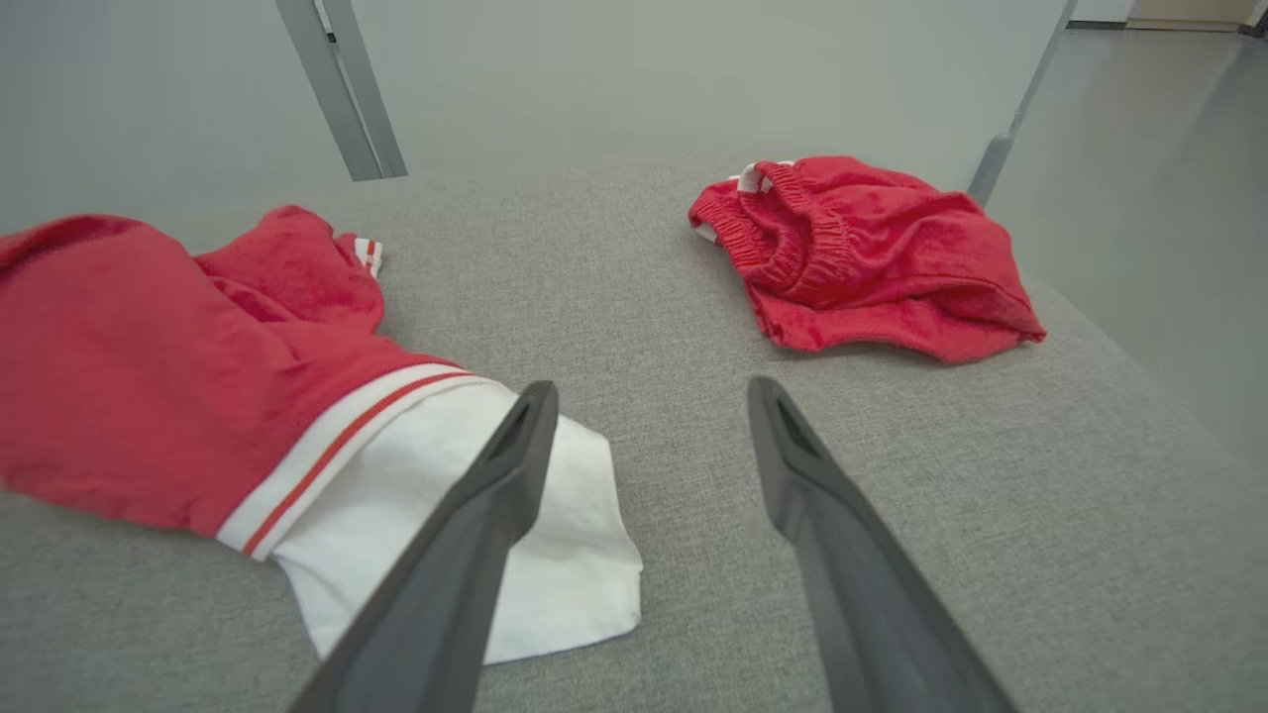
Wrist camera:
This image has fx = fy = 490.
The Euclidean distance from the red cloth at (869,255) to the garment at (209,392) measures 28.5 centimeters.
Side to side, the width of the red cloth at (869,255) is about 14.4 centimeters.
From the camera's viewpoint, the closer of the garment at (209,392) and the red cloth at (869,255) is the garment.
